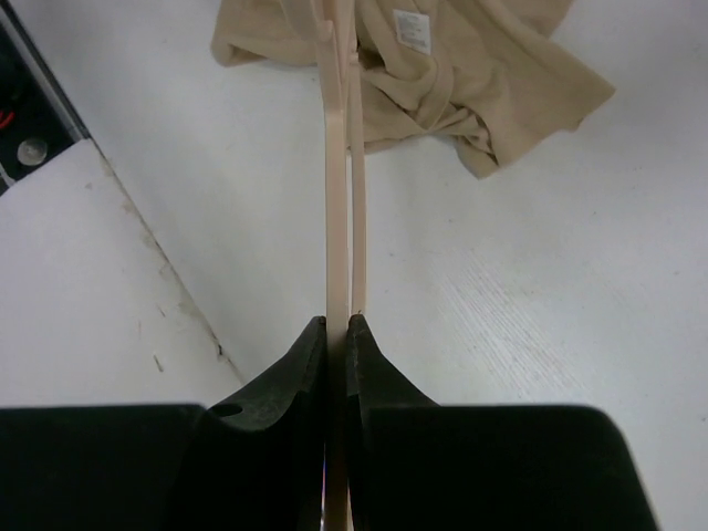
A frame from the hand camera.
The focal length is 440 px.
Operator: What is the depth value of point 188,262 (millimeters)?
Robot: Point 188,262 sits about 409 mm away.
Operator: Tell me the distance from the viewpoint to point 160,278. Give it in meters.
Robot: The camera is 0.407 m from point 160,278.
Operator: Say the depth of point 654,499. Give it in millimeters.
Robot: The depth is 357 mm.
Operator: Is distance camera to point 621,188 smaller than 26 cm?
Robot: No.
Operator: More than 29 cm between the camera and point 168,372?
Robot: Yes.
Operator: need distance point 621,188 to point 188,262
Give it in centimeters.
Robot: Estimated: 40.7 cm.
